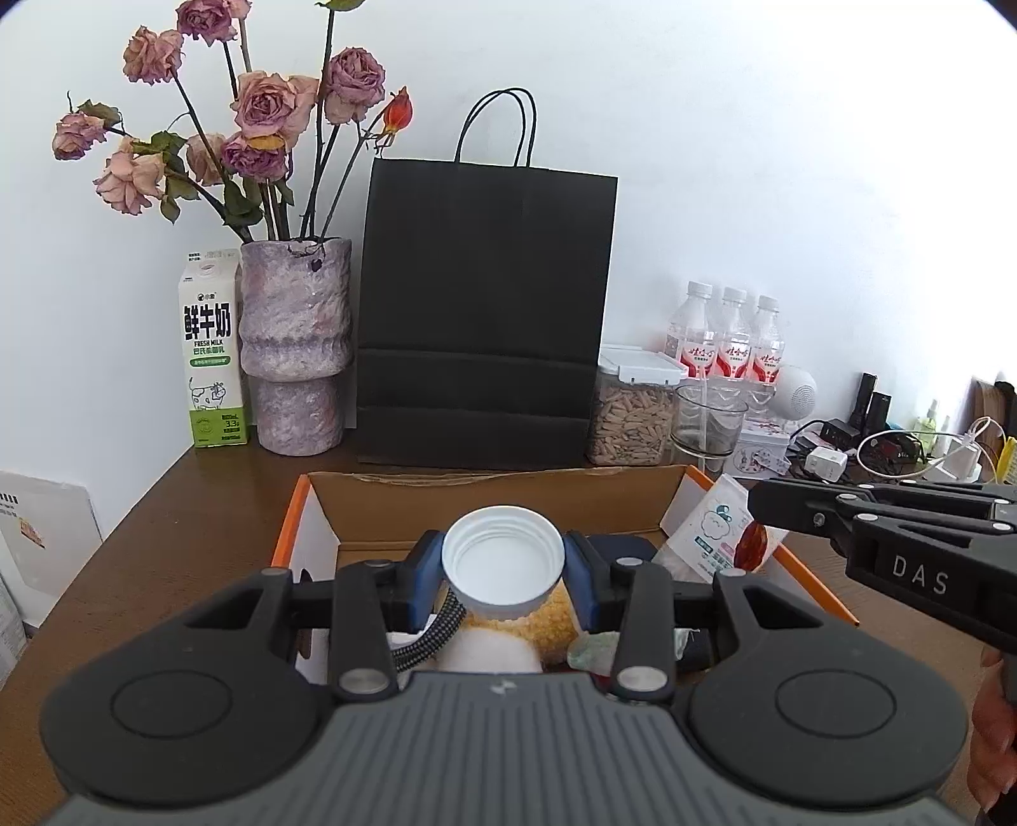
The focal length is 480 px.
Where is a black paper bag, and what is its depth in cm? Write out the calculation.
Pixel: (484, 318)
Opposite edges: (362, 269), (606, 287)
Span in the image = √((606 − 362)² + (287 − 269)²) = 245 px
Real span ≈ 24.8 cm
Depth = focal length × real span / span in the image = 480 × 24.8 / 245 = 48.6 cm
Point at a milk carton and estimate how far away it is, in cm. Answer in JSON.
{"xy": [213, 356], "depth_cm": 46.8}
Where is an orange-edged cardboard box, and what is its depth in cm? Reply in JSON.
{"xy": [496, 493], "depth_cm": 37.4}
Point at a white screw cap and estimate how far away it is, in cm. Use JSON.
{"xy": [504, 563], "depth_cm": 13.5}
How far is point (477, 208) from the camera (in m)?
0.440
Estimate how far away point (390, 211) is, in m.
0.432
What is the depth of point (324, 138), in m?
0.372
